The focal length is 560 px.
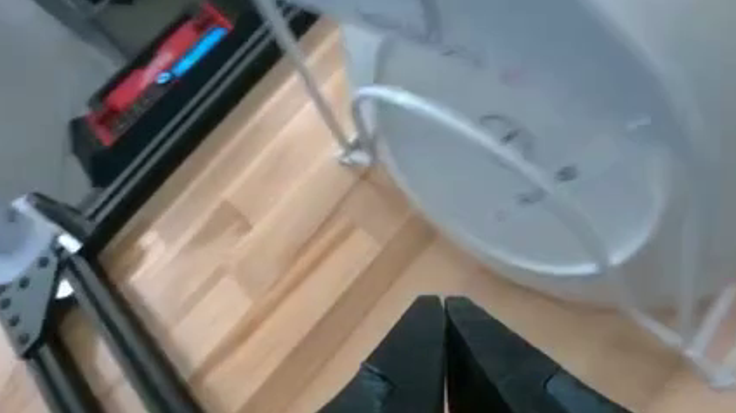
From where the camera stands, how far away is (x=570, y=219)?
0.748 feet

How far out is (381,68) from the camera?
243 mm

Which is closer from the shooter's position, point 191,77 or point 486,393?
point 486,393

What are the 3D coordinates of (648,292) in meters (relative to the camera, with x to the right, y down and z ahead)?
(0.120, 0.037, 0.233)

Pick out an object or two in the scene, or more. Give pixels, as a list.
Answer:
- white-backed plate (561, 94)

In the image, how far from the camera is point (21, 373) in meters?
0.419

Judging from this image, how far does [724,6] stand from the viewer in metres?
0.133

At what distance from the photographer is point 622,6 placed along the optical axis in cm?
12.7

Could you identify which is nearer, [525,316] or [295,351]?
[525,316]

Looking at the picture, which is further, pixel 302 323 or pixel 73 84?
pixel 73 84

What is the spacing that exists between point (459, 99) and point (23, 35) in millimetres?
2607

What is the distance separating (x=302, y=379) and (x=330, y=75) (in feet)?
0.724

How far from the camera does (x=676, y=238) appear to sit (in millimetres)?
199

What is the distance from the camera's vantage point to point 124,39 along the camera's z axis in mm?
2021

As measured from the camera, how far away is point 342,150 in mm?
393

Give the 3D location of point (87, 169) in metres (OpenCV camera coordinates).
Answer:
(-0.598, -0.079, 1.226)

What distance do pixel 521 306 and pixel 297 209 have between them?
165mm

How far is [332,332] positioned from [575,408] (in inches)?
11.33
